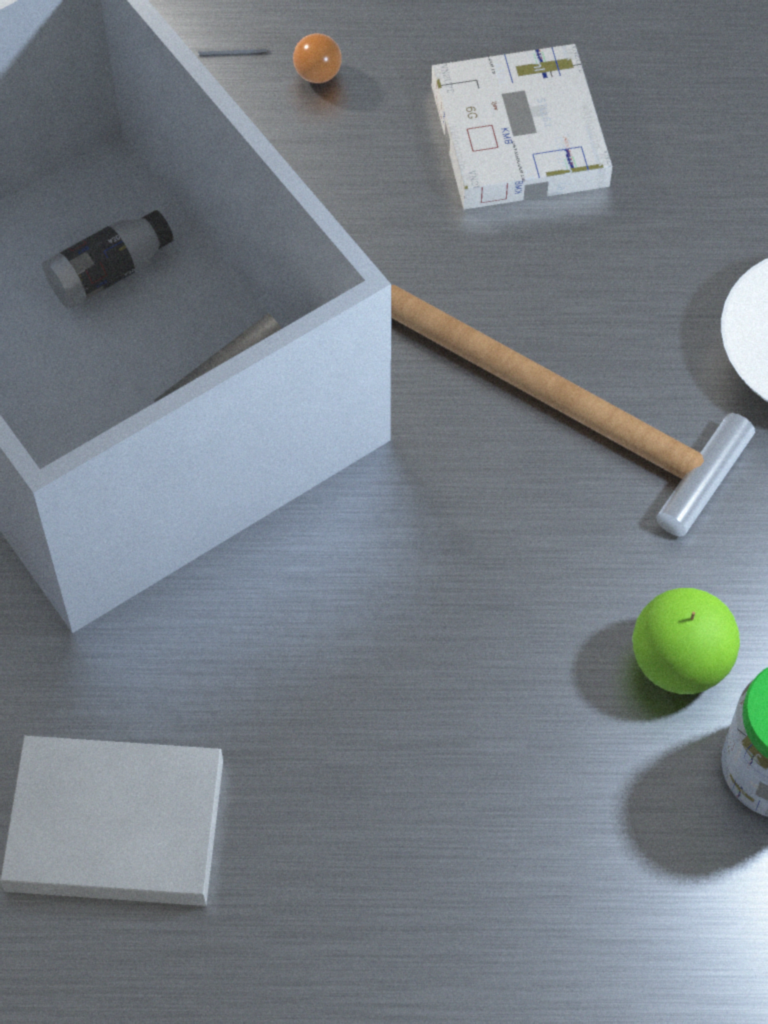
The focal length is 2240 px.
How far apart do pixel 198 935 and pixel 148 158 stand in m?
0.689

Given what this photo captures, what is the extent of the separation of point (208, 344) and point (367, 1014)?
1.895 ft

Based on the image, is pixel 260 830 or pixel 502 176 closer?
pixel 260 830

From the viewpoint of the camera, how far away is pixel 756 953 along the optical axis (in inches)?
63.04

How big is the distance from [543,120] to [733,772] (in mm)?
616

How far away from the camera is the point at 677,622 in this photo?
164.8cm

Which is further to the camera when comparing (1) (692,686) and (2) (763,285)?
(2) (763,285)

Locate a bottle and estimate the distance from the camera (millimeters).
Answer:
(106,257), 1842 millimeters

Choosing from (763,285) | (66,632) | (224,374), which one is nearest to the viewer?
(224,374)

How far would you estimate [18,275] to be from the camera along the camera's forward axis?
1883 millimetres

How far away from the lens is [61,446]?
1802 mm

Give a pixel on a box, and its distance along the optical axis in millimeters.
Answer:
(113, 820), 1624 millimeters

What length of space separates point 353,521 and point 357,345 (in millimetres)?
176

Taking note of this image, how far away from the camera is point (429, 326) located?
1.836m

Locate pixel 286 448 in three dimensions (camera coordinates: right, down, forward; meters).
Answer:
(-0.074, -0.049, 1.710)

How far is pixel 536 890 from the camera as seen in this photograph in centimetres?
162.4

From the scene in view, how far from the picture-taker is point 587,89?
194.6cm

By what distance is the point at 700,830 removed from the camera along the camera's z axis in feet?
5.402

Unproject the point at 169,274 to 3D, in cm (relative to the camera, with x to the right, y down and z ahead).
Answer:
(-18.1, -20.0, 188.4)
